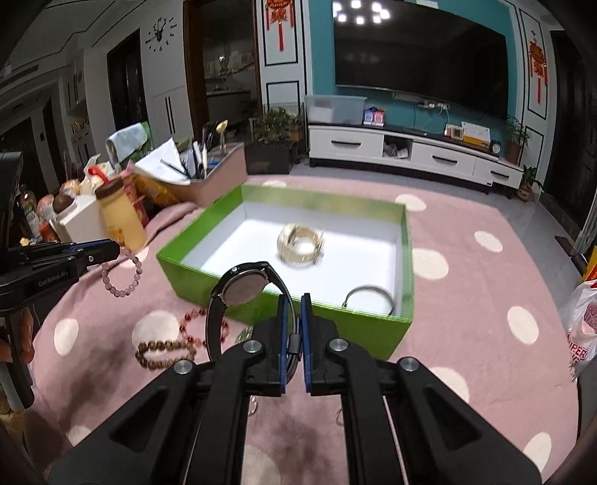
direction to move the black watch @ column 241, row 283 to reach the pink dotted cloth @ column 467, row 278, left or right: right
Carrying the black watch @ column 241, row 283 to the green box @ column 380, row 334 means a horizontal move to the right in the frame.
The answer for where the green box @ column 380, row 334 is vertically in the image relative to the cream watch @ column 291, row 233 is down.
If the cream watch @ column 291, row 233 were picked up and set down at the pink dotted cloth @ column 467, row 278, it would have traveled across the image to the right.
toward the pink dotted cloth @ column 467, row 278, the camera-relative depth direction for the black watch @ column 241, row 283: farther
The depth of the green box @ column 380, row 334 relative to the pink dotted cloth @ column 467, row 278, from the camera's perspective: closer.
